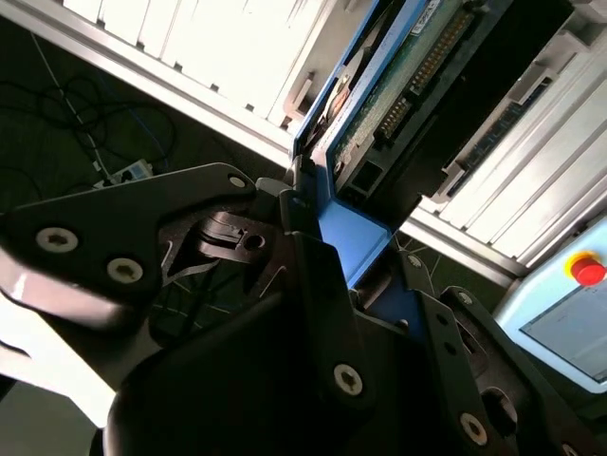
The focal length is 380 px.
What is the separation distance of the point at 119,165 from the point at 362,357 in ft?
4.686

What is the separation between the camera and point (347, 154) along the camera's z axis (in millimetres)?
139

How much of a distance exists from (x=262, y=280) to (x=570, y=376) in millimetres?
578

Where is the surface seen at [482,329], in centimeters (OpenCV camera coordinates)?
(5.4, 3.1, 11.2)

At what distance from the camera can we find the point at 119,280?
66 mm

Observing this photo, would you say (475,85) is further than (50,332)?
Yes

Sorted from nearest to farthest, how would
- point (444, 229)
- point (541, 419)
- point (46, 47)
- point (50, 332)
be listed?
point (50, 332)
point (541, 419)
point (444, 229)
point (46, 47)

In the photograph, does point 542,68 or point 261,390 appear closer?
point 261,390

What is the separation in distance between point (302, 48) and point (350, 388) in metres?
0.351

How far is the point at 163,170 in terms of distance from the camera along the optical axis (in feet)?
4.341

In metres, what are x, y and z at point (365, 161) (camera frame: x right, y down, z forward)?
(0.021, -0.021, 0.123)

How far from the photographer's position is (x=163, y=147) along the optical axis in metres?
1.283

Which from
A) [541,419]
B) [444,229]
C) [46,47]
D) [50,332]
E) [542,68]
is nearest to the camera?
[50,332]

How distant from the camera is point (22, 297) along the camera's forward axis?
6.3cm

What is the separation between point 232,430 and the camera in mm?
57

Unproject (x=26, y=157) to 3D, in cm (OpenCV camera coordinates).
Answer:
(-98.0, -24.4, 131.7)

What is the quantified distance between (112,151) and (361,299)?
1380 mm

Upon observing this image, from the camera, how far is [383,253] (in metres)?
0.134

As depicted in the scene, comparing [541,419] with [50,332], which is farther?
[541,419]

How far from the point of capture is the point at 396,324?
10.5 cm

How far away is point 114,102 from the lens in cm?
121.8

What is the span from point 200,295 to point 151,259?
1379 mm
